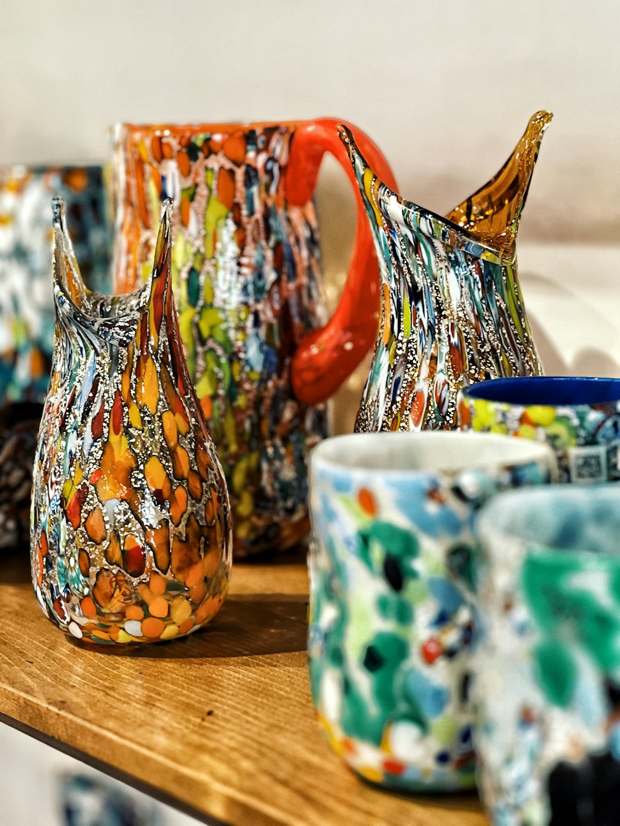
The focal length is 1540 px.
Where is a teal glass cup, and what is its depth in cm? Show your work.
Pixel: (403, 595)
Endpoints: (385, 786), (418, 434)
Size in the image = √((418 - 385)² + (786 - 434)²) = 354 px
Real size ≈ 10.5 cm
Distance from the camera = focal length · real size / size in the image = 1540 · 10.5 / 354 = 45.7 cm
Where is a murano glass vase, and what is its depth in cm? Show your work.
Pixel: (126, 468)
Endpoints: (57, 200), (136, 639)
Size in the image = √((136 - 57)² + (639 - 200)²) = 446 px
Real size ≈ 16.6 cm
Distance from the camera = focal length · real size / size in the image = 1540 · 16.6 / 446 = 57.3 cm
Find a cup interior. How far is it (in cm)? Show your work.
Pixel: (426, 452)
Endpoints: (312, 453), (549, 450)
Size in the image = √((549 - 312)² + (453 - 450)²) = 237 px
Real size ≈ 7.6 cm
Distance from the camera = focal length · real size / size in the image = 1540 · 7.6 / 237 = 49.4 cm
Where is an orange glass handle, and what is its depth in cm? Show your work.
Pixel: (363, 268)
Endpoints: (336, 119), (336, 390)
Size in the image = 390 - 119 = 271 px
Real size ≈ 11.7 cm
Distance from the camera = focal length · real size / size in the image = 1540 · 11.7 / 271 = 66.5 cm
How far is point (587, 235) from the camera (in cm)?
67.1
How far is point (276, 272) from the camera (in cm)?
67.4
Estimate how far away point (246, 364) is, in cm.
67.2
